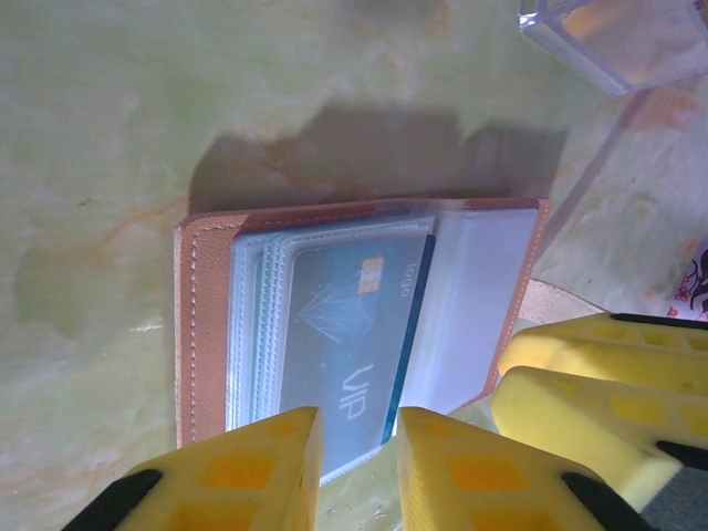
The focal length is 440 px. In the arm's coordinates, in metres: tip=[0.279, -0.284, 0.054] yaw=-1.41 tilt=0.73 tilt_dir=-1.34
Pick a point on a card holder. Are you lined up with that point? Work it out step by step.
Card holder: pixel (204, 332)
Going straight down, the gripper lands at: (287, 341)
Error right in the picture ≈ -0.018 m
Error up in the picture ≈ 0.008 m
Picture right, in the arm's axes = (cos(yaw), sin(yaw)) = (cos(-1.41), sin(-1.41)) = (0.160, -0.987)
Picture up, in the arm's axes = (-sin(yaw), cos(yaw)) = (0.987, 0.160)
Move = error right * picture right + error up * picture up = -0.018 * (0.160, -0.987) + 0.008 * (0.987, 0.160) = (0.005, 0.019) m
Goal = tip + move = (0.279, -0.284) + (0.005, 0.019) = (0.284, -0.265) m
Distance to move = sqrt(0.005^2 + 0.019^2) = 0.01965 m
Lined up (within 0.02 m)? 0.01965 < 0.02, so yes
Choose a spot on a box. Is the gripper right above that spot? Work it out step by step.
Box: pixel (620, 38)
Going straight down, the gripper lands at: (287, 341)
Error right in the picture ≈ 0.180 m
Error up in the picture ≈ 0.074 m
Picture right, in the arm's axes = (cos(yaw), sin(yaw)) = (cos(-1.41), sin(-1.41)) = (0.160, -0.987)
Picture up, in the arm's axes = (-sin(yaw), cos(yaw)) = (0.987, 0.160)
Move = error right * picture right + error up * picture up = 0.180 * (0.160, -0.987) + 0.074 * (0.987, 0.160) = (0.102, -0.166) m
Goal = tip + move = (0.279, -0.284) + (0.102, -0.166) = (0.381, -0.450) m
Distance to move = sqrt(0.102^2 + (-0.166)^2) = 0.195 m
Lined up (within 0.02 m)? 0.195 >= 0.02, so no
